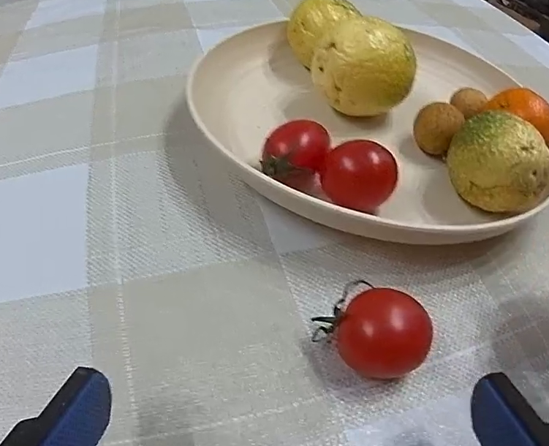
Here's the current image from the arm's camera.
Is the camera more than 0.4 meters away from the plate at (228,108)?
No.
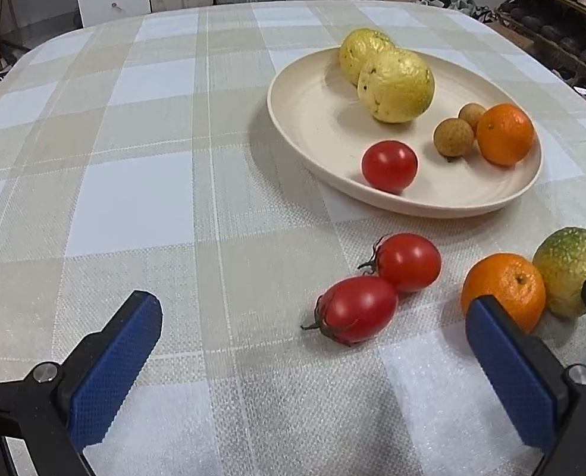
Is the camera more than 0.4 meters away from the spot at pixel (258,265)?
No.
